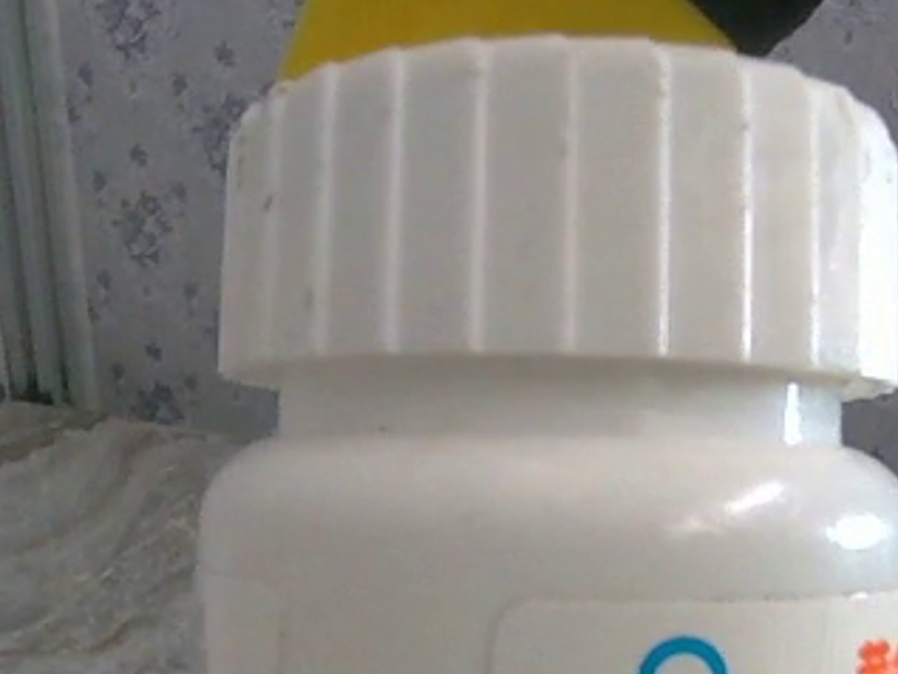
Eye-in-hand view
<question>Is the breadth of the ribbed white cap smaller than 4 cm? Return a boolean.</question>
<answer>true</answer>
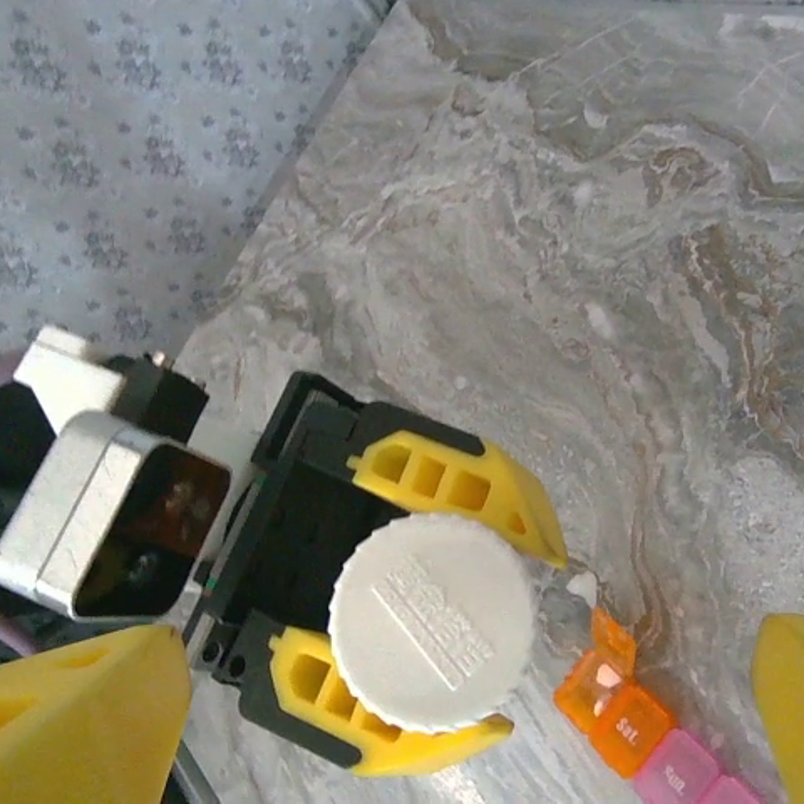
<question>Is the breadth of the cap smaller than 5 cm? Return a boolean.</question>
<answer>true</answer>
